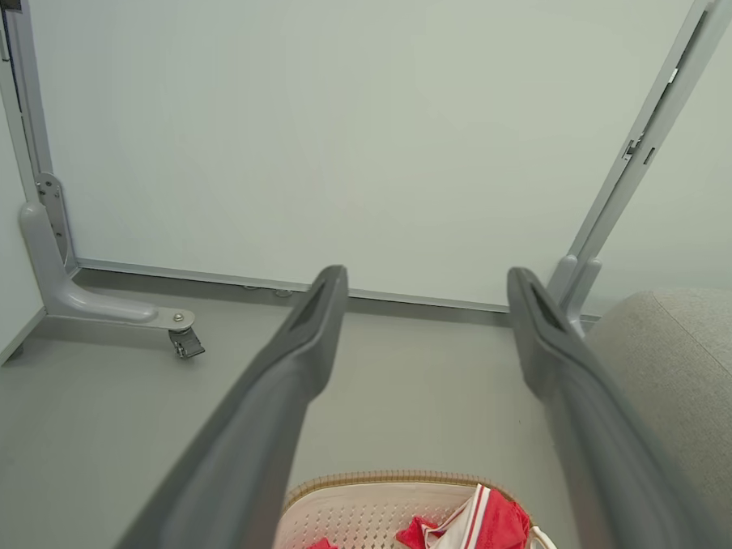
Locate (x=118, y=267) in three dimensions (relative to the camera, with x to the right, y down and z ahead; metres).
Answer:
(-0.446, -0.013, 0.770)

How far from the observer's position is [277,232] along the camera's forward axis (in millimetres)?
744

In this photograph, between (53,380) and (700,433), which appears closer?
(700,433)

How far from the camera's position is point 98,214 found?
707mm

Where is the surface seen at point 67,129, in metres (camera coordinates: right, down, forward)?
(-0.445, -0.218, 0.624)

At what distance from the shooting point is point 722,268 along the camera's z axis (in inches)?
33.79

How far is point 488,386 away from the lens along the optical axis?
77.7cm

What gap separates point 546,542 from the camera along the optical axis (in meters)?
0.399

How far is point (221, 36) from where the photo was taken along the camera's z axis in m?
0.561

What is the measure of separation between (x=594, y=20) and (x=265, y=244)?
667mm

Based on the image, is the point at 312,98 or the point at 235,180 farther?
the point at 235,180

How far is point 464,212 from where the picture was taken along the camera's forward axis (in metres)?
0.741

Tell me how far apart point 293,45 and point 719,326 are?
712 millimetres

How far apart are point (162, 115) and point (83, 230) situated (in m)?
0.260

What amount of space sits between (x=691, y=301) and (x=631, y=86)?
379mm

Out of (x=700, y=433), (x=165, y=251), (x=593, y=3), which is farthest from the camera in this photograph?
(x=165, y=251)

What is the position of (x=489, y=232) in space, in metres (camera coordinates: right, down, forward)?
(0.248, -0.083, 0.770)

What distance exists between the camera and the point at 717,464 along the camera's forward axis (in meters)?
0.393

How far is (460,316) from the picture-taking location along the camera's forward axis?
946 mm

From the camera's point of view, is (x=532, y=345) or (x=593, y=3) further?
(x=593, y=3)

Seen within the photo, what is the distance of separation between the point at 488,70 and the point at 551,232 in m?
0.354

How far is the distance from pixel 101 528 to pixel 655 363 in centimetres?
73.0

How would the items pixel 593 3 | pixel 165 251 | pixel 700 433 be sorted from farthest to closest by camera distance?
1. pixel 165 251
2. pixel 593 3
3. pixel 700 433
